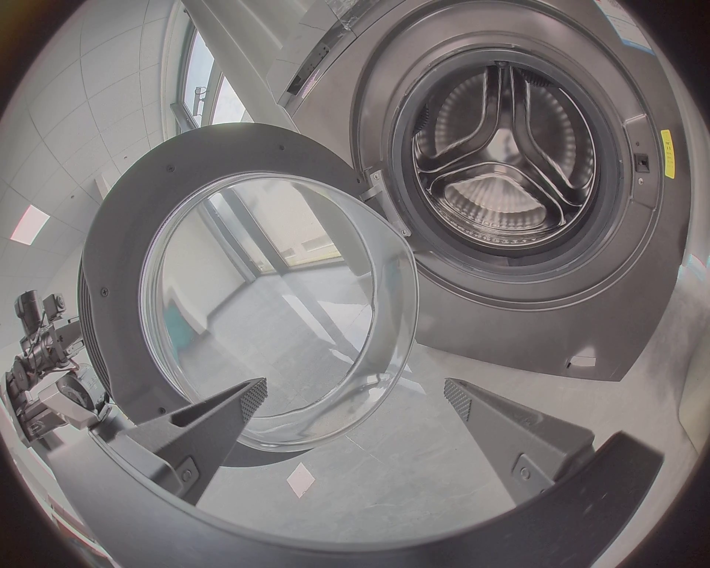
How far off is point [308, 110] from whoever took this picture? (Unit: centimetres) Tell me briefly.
Relative to the camera, point [308, 110] sits at a depth of 26.7 cm.
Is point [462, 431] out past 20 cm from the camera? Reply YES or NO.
YES
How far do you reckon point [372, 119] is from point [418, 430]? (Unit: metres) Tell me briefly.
In the real scene, point [372, 119] and point [418, 430] are separated by 0.652 m, point to point.
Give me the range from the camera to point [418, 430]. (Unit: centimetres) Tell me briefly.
Point [418, 430] appears at a camera distance of 40.2 cm.
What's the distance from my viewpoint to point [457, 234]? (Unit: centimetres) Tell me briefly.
Point [457, 234] sits 33.7 cm from the camera.
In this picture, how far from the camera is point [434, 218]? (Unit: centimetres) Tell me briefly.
Point [434, 218] sits 33.4 cm from the camera.
